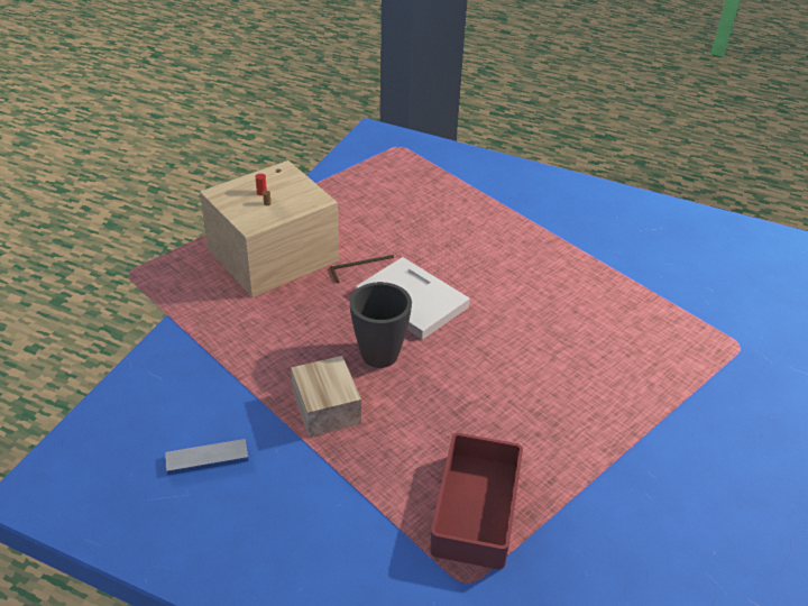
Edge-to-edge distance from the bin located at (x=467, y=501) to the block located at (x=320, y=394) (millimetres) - 79 millimetres
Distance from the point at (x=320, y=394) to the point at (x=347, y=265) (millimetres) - 202 millimetres
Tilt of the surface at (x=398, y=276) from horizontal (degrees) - 1 deg
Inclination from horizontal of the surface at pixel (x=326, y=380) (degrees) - 0 deg
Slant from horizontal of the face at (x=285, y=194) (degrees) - 0 deg
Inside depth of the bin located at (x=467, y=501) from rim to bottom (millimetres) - 23 millimetres
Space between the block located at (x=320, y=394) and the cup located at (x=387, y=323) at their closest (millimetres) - 22 millimetres
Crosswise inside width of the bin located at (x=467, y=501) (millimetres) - 50 millimetres
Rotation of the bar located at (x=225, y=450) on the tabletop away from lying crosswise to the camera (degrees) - 14 deg
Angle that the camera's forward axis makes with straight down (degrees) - 49 deg
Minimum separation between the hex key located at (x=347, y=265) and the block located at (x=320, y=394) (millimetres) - 130 millimetres
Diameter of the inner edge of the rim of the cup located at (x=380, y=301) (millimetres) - 46 millimetres
